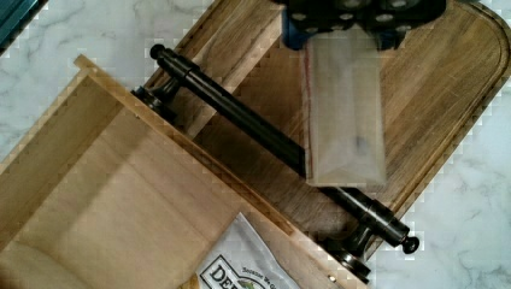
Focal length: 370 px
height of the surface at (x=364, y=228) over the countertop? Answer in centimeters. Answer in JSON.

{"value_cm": 8.4}

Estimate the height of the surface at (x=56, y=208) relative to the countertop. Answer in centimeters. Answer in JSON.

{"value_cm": 2.7}

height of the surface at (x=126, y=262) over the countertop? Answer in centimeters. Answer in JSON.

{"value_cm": 2.8}

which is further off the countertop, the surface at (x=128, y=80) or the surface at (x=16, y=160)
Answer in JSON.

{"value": "surface at (x=16, y=160)"}

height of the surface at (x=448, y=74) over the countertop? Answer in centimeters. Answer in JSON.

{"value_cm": 1.8}

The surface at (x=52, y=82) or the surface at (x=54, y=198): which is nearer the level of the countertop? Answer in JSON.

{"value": "surface at (x=52, y=82)"}

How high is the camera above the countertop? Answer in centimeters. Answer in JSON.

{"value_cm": 41.4}

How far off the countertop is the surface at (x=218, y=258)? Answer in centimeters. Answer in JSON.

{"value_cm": 4.1}

